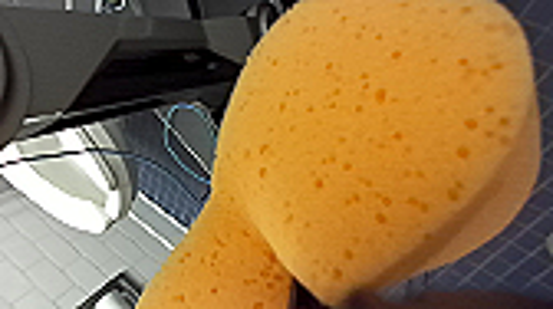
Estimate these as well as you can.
Input: Let me know the depth of the spot at pixel [172, 205].
Output: 1209 mm
Input: Which one's nearer, the spot at pixel [528, 274] or the spot at pixel [172, 87]?
Output: The spot at pixel [172, 87]
Input: Next, the distance between the spot at pixel [93, 258] and the spot at pixel [133, 267].
Output: 160 mm
Input: is the spot at pixel [146, 248] closer than 600 mm to the camera
Output: No
Input: Range to the spot at pixel [93, 258]?
Output: 1151 mm
Input: 530 mm — is the spot at pixel [133, 267] closer than that to the camera?
Output: No
